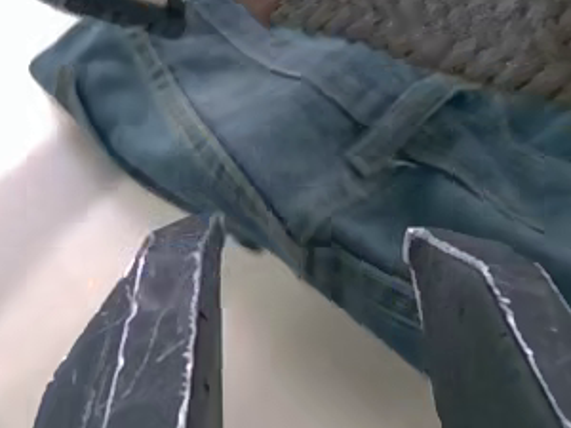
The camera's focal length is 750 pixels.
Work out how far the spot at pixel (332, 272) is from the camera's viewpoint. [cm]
roughly 24.6 cm
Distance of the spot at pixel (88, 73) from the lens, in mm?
roughly 356 mm
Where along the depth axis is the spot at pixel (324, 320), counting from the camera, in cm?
roughly 25.5 cm
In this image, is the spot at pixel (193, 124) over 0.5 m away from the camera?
no
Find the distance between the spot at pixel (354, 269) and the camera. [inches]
roughly 9.4 in
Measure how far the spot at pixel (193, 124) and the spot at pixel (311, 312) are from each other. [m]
roughly 0.098 m
